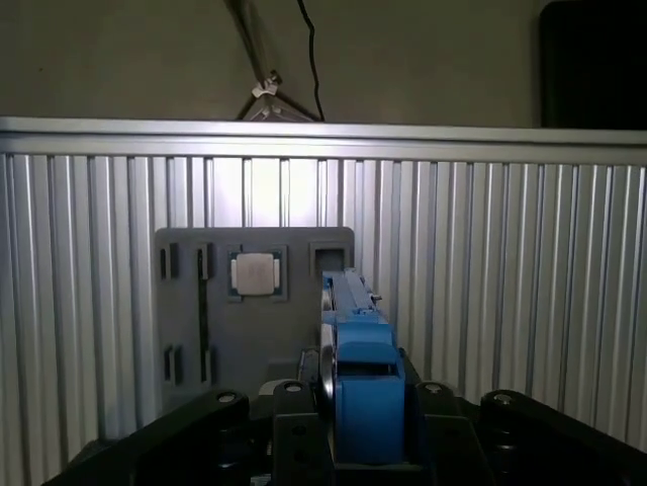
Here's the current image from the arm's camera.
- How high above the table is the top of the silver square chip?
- 0.020 m
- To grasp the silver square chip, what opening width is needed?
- 0.048 m
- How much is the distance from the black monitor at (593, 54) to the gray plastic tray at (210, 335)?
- 1.291 m
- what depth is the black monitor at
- 1.116 m
